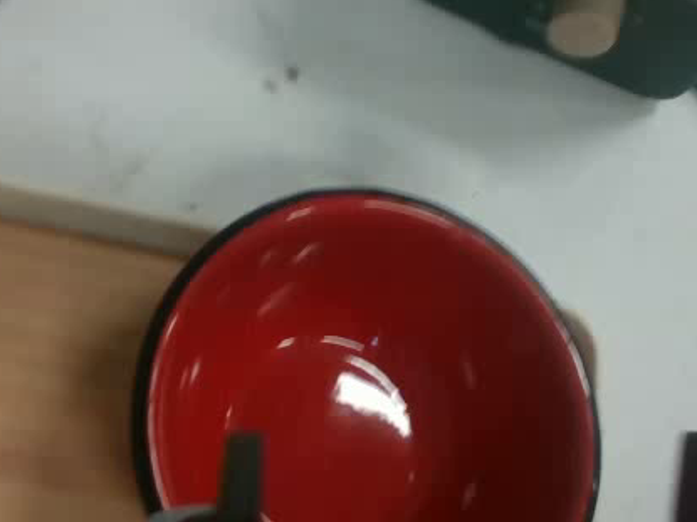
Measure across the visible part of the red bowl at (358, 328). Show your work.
Physical span ≈ 15.7 cm
Opposite edges: (161, 304), (597, 481)
Apparent span = sqrt((597 - 161)^2 + (481 - 304)^2) = 471 px
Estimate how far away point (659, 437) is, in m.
0.43
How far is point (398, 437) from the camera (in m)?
0.39
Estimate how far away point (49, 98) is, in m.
0.40
